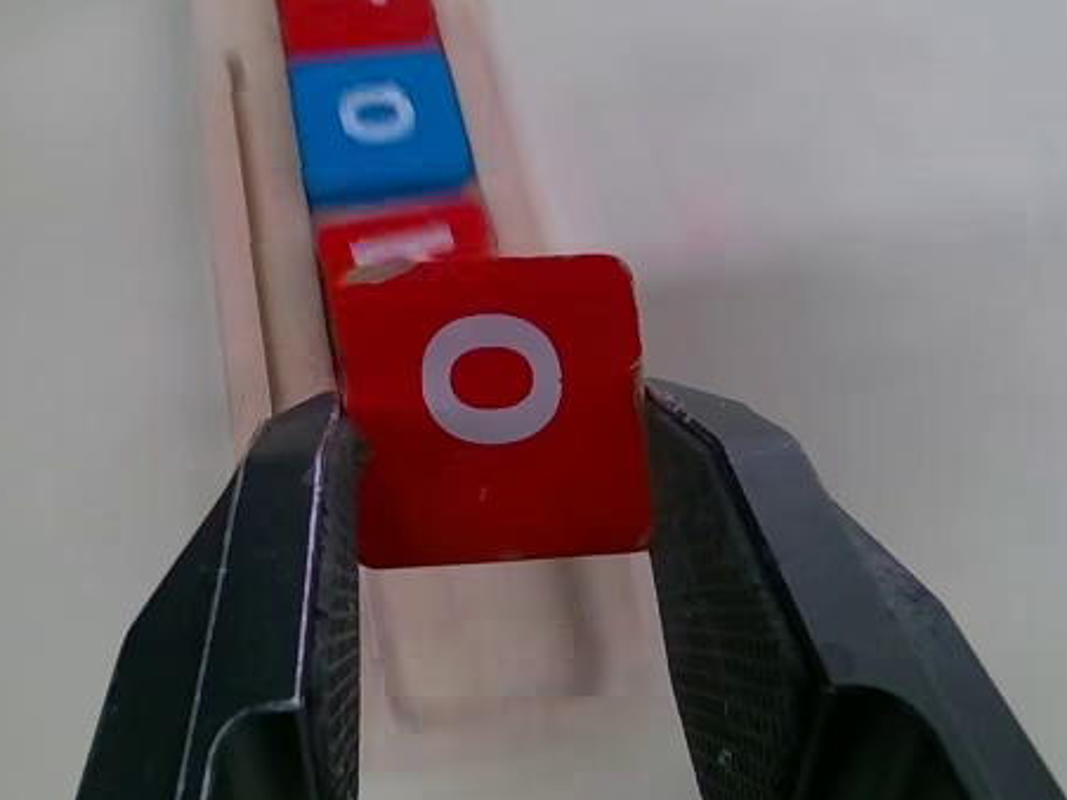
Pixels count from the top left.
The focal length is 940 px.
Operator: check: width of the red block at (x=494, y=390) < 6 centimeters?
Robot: Yes.
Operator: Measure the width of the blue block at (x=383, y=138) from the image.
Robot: 3.1 centimeters.
